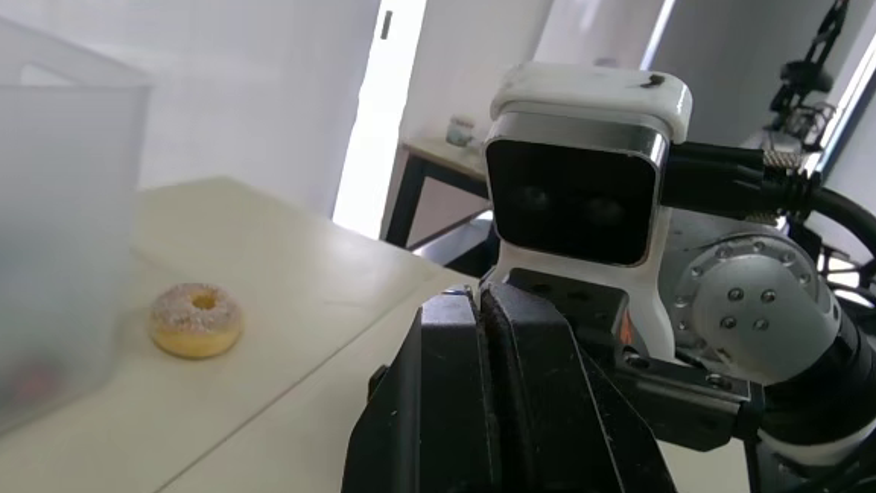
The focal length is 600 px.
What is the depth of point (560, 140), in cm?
13.8
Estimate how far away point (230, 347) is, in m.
0.51
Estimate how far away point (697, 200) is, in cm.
13.8
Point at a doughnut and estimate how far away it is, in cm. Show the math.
Position in the image: (196, 320)
Edges: (149, 321), (242, 321)
Span in the image = 242 - 149 = 93 px
True span ≈ 7.4 cm
Distance from the camera = focal length × true span / span in the image = 600 × 7.4 / 93 = 47.7 cm
